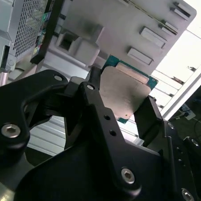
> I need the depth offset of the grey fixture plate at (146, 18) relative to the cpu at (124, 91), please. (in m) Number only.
0.190
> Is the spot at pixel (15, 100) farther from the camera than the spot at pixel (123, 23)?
No
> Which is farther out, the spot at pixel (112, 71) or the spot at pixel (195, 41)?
spot at pixel (195, 41)
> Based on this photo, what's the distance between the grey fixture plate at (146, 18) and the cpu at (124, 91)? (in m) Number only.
0.253
